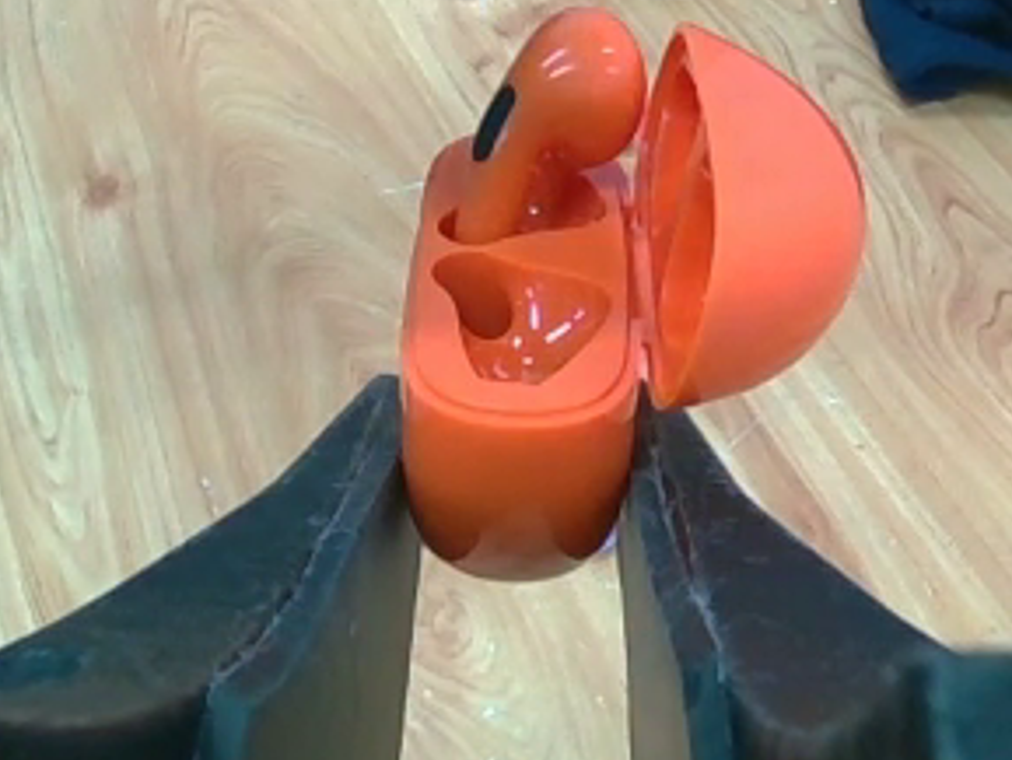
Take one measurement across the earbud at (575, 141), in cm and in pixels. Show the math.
Real span ≈ 1.1 cm
Edges: (510, 117), (615, 156)
Span in pixels = √((615 − 510)² + (156 − 117)²) = 112 px
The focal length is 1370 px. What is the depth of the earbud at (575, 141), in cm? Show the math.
Depth = focal length × real span / span in pixels = 1370 × 1.1 / 112 = 13.5 cm
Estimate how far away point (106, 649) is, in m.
0.077
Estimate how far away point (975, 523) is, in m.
0.380
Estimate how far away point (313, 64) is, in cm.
50.5
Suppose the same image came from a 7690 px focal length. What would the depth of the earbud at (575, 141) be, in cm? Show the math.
Depth = focal length × real span / span in pixels = 7690 × 1.1 / 112 = 75.5 cm
